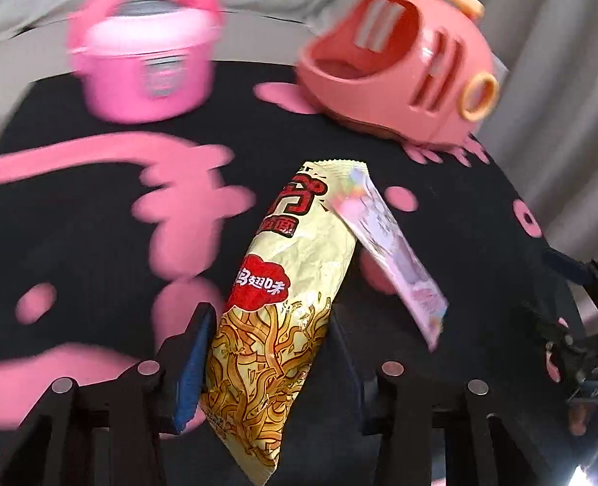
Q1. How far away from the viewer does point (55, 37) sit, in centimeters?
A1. 44.2 centimeters.

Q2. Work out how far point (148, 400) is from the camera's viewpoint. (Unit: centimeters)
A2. 6.2 centimeters.

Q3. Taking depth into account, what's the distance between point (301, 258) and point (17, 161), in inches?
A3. 9.1 inches.

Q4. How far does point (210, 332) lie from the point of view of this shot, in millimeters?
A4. 105 millimeters.

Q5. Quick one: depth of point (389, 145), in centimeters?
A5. 27.9 centimeters.

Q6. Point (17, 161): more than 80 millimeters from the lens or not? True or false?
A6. True.

